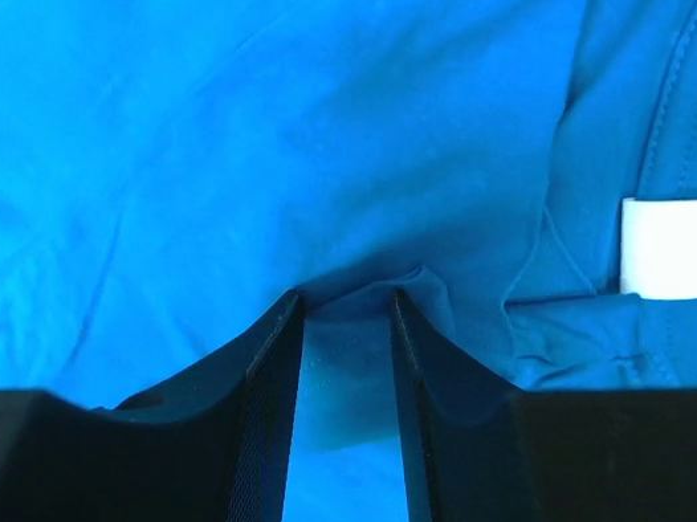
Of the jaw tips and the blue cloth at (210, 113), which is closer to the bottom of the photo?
The jaw tips are closer to the bottom edge than the blue cloth at (210, 113).
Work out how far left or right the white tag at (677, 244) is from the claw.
Should be 8.0 centimetres to the right.
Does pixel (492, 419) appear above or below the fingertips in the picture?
In the picture, pixel (492, 419) is below the fingertips.
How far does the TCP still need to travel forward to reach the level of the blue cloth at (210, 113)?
Approximately 3.2 centimetres.
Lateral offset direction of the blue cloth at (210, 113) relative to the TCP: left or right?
Easy: left.
